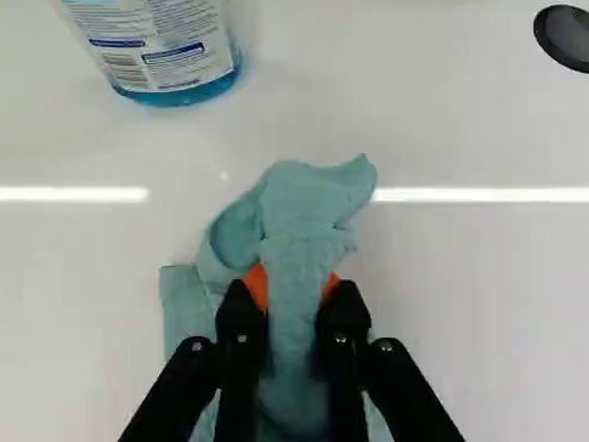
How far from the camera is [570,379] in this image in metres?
0.199

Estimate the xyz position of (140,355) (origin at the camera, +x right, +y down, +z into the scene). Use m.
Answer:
(-0.103, 0.090, 0.191)

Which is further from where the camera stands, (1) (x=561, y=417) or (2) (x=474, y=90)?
(2) (x=474, y=90)

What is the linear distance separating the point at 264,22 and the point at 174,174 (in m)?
0.178

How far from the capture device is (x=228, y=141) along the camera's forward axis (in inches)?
9.56

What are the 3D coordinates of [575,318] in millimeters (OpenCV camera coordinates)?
(205, 71, 211)

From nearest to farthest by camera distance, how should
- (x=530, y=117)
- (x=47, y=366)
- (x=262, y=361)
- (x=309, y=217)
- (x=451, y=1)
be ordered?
(x=262, y=361) < (x=309, y=217) < (x=47, y=366) < (x=530, y=117) < (x=451, y=1)

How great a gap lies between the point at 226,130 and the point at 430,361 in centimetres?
23.5

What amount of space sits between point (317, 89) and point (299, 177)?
138mm

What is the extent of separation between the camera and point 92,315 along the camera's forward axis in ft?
0.647

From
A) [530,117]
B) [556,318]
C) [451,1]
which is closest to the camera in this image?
[556,318]

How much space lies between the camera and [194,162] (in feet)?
0.772

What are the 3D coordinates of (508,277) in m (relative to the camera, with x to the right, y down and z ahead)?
(0.160, 0.042, 0.219)

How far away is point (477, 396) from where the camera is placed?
194mm

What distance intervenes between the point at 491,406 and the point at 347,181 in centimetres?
18.0

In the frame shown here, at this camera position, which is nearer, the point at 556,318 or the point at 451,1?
the point at 556,318

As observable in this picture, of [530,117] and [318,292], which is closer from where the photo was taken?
[318,292]

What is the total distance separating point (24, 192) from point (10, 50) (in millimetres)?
152

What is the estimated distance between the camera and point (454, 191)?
0.782 feet

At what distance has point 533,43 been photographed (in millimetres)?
287

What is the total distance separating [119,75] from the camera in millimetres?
215

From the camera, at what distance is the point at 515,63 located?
10.97 inches

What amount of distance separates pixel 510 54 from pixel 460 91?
0.074 metres
